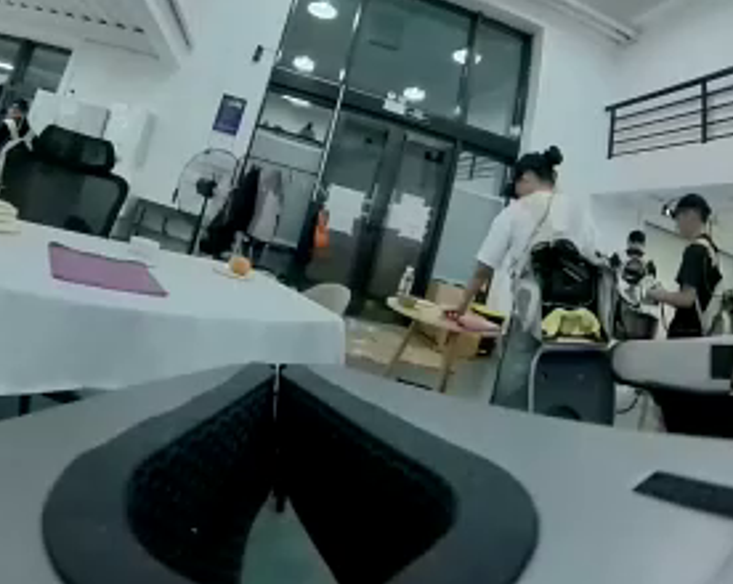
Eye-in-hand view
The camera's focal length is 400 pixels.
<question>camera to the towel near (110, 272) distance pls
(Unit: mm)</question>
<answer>908 mm.</answer>
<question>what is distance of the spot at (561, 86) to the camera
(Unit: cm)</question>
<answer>512.1 cm.</answer>
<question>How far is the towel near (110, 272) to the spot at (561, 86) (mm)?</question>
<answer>6152 mm.</answer>
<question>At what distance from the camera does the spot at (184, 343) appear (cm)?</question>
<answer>85.1 cm.</answer>
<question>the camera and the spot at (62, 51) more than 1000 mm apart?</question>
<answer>Yes.</answer>
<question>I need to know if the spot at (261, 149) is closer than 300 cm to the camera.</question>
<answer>No.</answer>
